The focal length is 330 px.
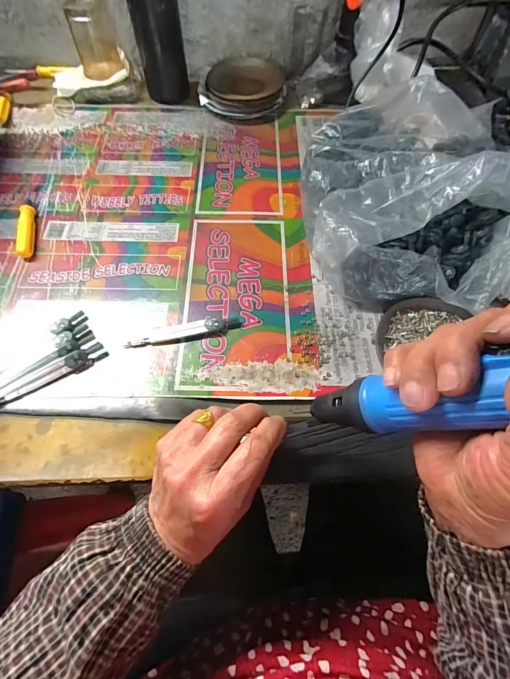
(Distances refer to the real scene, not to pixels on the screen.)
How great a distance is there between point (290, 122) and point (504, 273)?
0.371 meters

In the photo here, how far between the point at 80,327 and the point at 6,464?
130 mm

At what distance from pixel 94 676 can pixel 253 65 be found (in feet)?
2.358

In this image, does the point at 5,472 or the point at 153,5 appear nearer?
the point at 5,472

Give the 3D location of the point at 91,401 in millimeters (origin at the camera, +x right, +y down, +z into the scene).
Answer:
(-144, 55, 290)

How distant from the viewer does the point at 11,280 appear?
352mm

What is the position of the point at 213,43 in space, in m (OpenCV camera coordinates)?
(-0.065, -0.465, 0.517)

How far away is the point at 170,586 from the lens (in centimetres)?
21.9

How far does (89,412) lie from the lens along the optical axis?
285 mm

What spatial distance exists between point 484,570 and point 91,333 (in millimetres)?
345

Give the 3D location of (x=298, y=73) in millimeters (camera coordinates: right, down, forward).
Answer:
(69, -423, 524)

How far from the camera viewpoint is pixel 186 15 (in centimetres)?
48.7

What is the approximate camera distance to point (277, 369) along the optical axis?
312mm

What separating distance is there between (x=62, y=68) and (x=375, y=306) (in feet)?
2.048

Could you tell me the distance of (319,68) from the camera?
0.489 meters

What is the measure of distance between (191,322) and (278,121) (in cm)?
37.1

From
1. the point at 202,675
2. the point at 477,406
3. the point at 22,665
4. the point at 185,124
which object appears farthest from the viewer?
the point at 185,124

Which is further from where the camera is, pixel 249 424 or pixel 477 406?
pixel 249 424

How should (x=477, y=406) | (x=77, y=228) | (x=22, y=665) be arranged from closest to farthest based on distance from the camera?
(x=477, y=406)
(x=22, y=665)
(x=77, y=228)

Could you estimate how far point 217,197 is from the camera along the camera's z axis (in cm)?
41.9

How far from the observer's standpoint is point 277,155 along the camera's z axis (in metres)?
0.463

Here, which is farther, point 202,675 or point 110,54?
point 110,54

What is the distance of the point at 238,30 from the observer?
1.663ft
